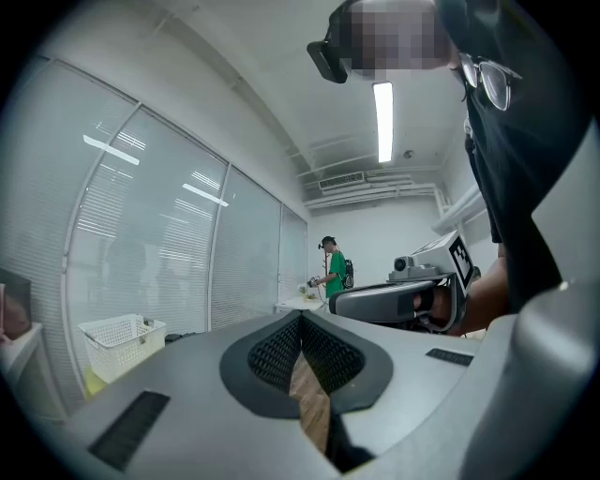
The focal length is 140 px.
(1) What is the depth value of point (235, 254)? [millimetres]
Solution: 1426
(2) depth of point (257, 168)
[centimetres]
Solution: 182.9
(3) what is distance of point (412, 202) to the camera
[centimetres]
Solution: 262.3
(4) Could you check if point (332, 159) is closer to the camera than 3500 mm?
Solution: yes
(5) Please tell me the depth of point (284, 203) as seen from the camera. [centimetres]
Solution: 239.7
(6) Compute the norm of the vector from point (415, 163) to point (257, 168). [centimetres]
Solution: 303.7
